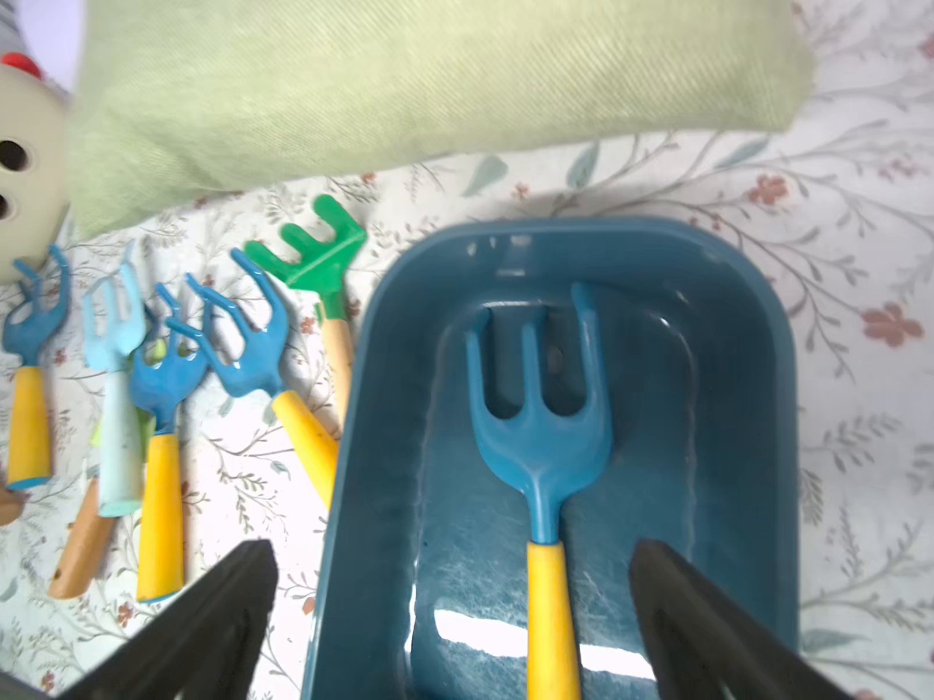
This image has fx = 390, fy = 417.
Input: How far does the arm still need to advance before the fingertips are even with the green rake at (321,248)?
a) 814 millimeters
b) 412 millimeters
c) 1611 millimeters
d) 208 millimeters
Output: d) 208 millimeters
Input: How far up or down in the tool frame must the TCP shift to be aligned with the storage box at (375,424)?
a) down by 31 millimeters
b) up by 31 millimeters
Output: a) down by 31 millimeters
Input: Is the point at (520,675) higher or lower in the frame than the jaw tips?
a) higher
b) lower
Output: b) lower
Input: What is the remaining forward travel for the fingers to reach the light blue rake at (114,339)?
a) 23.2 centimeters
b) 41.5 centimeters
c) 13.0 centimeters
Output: a) 23.2 centimeters
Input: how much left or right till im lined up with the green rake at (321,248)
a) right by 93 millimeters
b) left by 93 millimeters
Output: b) left by 93 millimeters
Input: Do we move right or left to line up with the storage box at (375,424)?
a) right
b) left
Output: b) left
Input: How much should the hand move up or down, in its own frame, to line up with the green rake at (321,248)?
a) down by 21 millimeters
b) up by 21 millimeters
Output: b) up by 21 millimeters
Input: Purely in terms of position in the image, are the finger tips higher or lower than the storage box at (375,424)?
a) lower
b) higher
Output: a) lower
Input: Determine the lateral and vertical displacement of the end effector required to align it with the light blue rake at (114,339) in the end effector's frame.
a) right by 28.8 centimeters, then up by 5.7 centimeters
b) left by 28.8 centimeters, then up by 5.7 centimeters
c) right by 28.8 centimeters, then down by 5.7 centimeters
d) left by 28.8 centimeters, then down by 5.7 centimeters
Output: d) left by 28.8 centimeters, then down by 5.7 centimeters
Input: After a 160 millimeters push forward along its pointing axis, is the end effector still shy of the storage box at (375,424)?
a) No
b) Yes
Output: a) No
